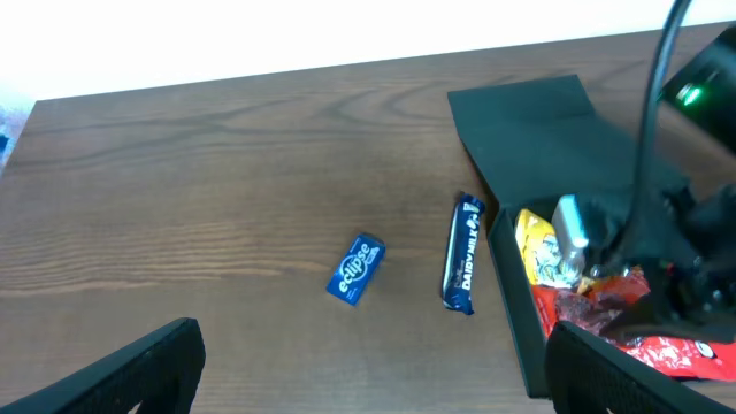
Assess if point [692, 215] is at a larger distance from the camera than point [344, 182].
nope
What's the depth to point [174, 148], in centimeters?
57.0 centimeters
Which lies at a shorter distance from the camera: point [87, 223] or point [274, 354]?
point [274, 354]
If you measured straight from point [87, 223] to point [473, 138] with a ruler, what would you get, in centimeters?
55.5 centimeters
In three-dimensional space, how far apart are point [692, 215] and point [274, 354], in centimeters?
40.2 centimeters
I want to know how far point [473, 138] is from the camera. In centimeters, please.
52.2 centimeters
Compute the norm of the vector from point [174, 148] to point [344, 182]. In centimeters, please.
27.7 centimeters
